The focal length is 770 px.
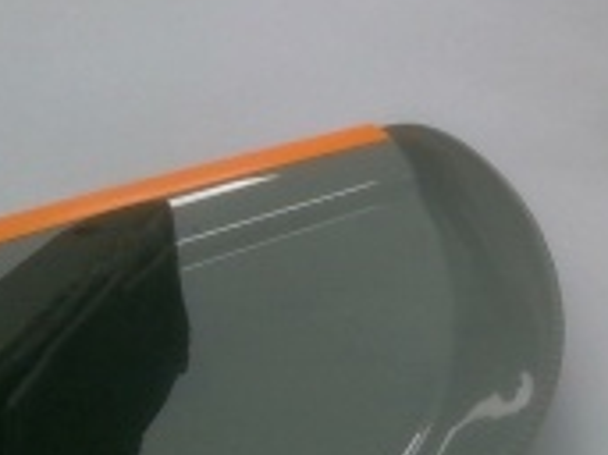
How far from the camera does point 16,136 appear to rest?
273 millimetres

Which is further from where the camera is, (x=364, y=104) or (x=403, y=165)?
(x=364, y=104)

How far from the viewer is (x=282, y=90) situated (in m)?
0.295

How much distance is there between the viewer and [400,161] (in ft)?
0.825

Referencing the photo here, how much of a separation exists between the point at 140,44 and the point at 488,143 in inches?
5.65

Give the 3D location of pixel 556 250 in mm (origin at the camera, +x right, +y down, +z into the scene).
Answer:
(79, 7, 233)

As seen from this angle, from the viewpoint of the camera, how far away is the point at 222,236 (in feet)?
0.759

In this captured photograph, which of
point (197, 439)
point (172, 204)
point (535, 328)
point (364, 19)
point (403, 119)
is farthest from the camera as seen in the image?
point (364, 19)

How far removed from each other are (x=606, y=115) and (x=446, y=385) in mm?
148

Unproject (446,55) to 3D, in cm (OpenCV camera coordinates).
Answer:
(6.0, -7.3, 31.7)

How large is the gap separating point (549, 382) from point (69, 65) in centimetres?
21.1

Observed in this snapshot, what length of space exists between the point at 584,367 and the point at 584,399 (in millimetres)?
10

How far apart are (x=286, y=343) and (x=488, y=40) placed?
0.610ft

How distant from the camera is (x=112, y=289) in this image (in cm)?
7.9

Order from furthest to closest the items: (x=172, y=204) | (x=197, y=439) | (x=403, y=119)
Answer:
(x=403, y=119) > (x=172, y=204) > (x=197, y=439)

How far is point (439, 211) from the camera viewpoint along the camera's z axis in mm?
239

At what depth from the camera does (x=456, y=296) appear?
218 mm

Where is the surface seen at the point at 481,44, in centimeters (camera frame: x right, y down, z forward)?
(7.7, -8.0, 32.6)

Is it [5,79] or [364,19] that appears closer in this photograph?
[5,79]

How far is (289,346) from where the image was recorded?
0.205 meters

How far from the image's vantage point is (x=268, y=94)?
11.51 inches

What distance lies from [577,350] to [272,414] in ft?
0.274
